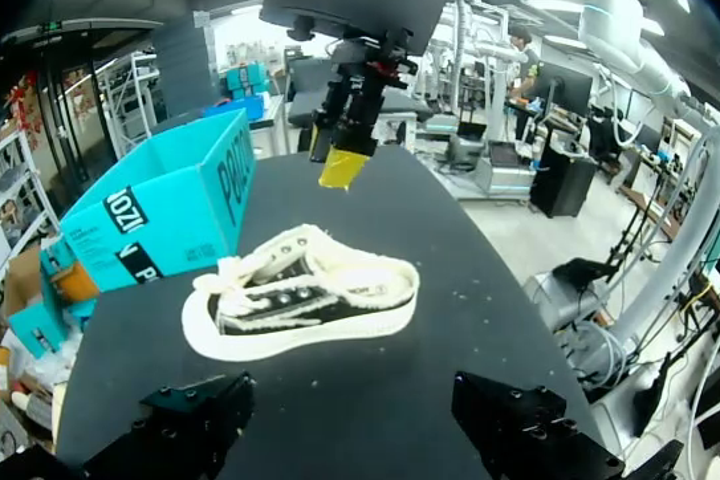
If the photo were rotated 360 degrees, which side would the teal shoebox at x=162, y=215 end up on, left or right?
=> left
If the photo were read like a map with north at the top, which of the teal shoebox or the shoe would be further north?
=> the teal shoebox
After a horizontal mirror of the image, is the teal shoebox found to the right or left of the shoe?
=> right
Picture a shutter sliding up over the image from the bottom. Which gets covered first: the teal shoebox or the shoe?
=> the shoe
